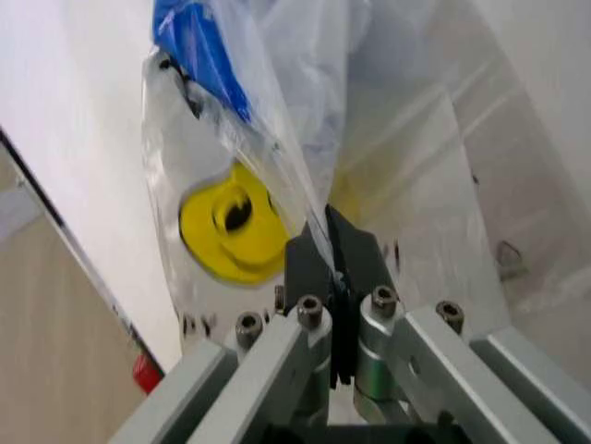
The z-distance from the camera to the spot at pixel (476,75) is eight inches.
Looking at the spot at pixel (457,282) and the spot at pixel (132,133), what sits nearer the lens is the spot at pixel (457,282).
In this image, the depth of the spot at pixel (540,164) is roughly eight inches.
The camera sees the spot at pixel (580,316) at a depth of nine inches.
